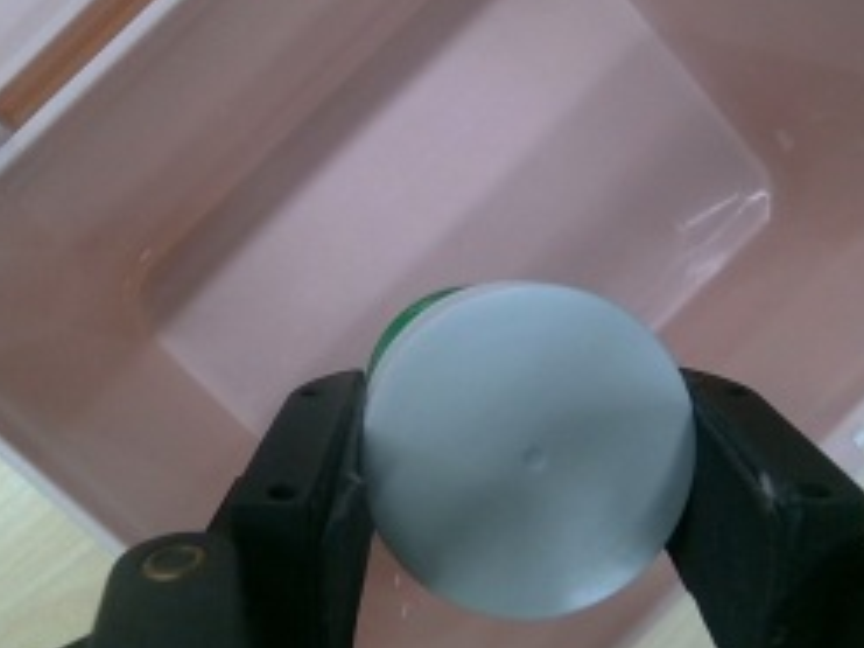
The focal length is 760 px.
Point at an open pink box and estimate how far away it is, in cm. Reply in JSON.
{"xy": [22, 422], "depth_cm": 15.3}
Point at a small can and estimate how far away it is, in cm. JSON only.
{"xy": [526, 478], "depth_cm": 8.9}
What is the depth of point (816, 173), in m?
0.26
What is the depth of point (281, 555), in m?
0.07
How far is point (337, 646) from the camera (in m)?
0.08
